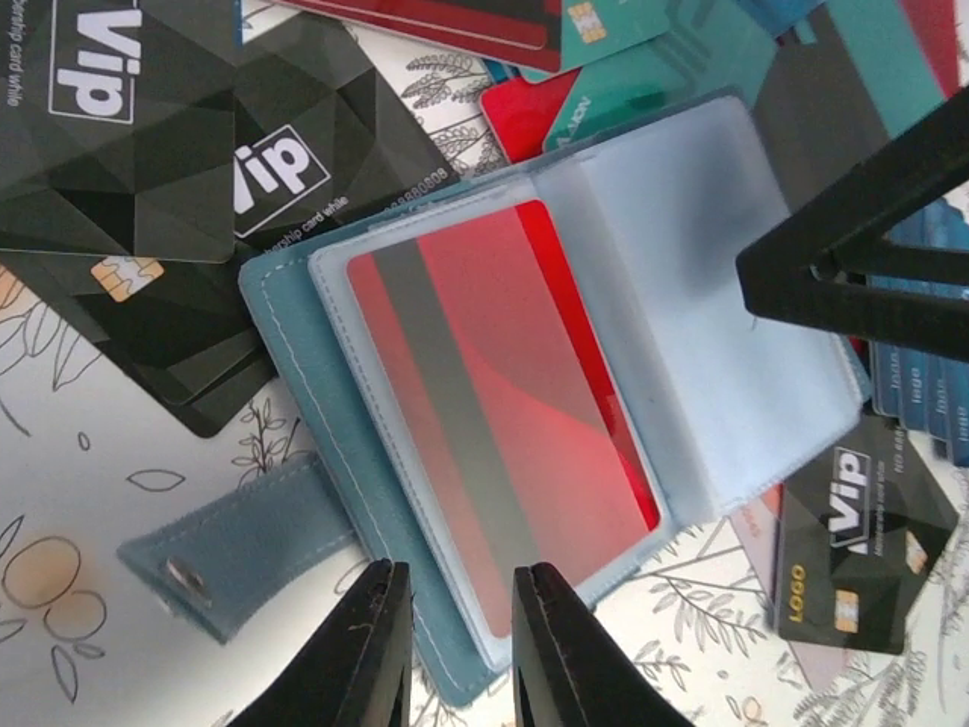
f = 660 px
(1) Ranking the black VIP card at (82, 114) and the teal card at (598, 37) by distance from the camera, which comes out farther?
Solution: the teal card
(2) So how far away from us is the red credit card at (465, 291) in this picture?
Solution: Depth: 14.3 cm.
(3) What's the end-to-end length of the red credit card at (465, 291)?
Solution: Estimated 8.3 cm.
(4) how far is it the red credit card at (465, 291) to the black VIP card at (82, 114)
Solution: Straight line: 8.4 cm.
